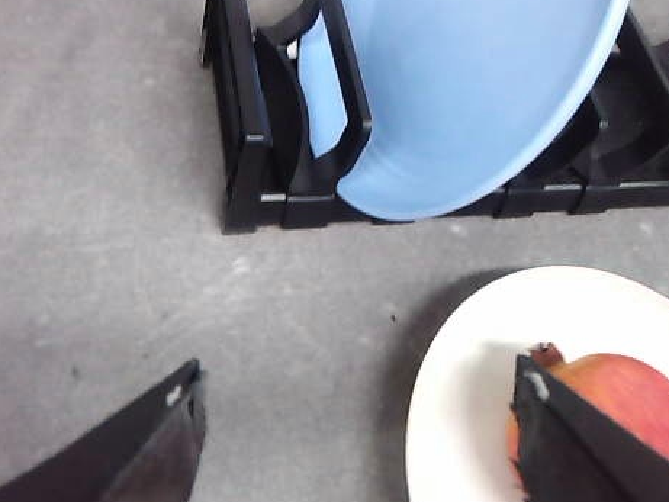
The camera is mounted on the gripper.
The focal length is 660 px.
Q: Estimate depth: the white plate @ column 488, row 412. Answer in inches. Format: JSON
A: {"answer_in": 12.8}
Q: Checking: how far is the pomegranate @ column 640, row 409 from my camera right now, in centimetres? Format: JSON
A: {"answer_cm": 25.6}
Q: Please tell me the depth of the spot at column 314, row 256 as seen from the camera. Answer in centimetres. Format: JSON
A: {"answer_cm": 33.8}
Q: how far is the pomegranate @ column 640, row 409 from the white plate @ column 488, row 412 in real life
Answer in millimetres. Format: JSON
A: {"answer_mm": 83}
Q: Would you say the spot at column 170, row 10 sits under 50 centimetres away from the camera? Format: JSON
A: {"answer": true}
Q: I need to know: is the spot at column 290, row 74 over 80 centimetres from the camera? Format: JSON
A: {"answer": false}
